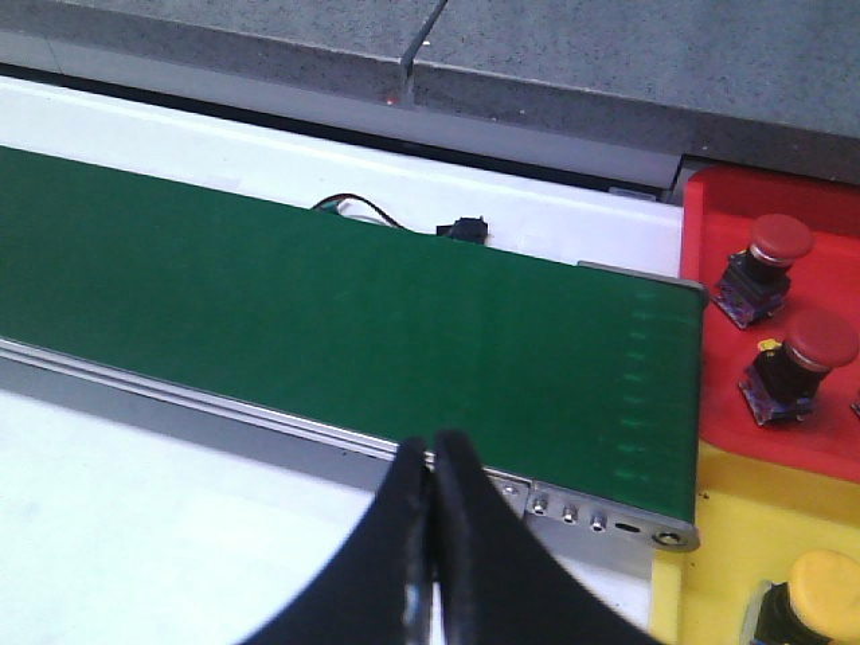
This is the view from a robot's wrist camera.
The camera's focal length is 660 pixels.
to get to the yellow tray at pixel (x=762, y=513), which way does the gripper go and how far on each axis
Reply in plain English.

For the tool tip to get to the yellow tray, move it 18.7 cm to the right, 17.2 cm down and 21.7 cm forward.

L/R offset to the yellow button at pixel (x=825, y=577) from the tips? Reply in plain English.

The left/right displacement of the yellow button at pixel (x=825, y=577) relative to the tool tip is 16.7 cm to the right.

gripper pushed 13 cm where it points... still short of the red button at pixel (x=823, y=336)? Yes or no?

Yes

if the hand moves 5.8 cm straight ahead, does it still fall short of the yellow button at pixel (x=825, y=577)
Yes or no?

Yes

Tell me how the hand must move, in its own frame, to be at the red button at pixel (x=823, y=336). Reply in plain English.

In the gripper's own frame, the offset from the fingertips to the red button at pixel (x=823, y=336) is 21.1 cm to the right, 7.2 cm down and 23.9 cm forward.

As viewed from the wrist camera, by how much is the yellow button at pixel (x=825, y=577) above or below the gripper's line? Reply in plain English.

In the wrist view, the vertical jog that puts the tool tip in line with the yellow button at pixel (x=825, y=577) is 13.7 cm down.

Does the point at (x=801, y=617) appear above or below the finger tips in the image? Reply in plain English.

The point at (x=801, y=617) appears below the finger tips in the image.

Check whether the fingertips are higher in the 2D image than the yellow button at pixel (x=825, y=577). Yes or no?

Yes.

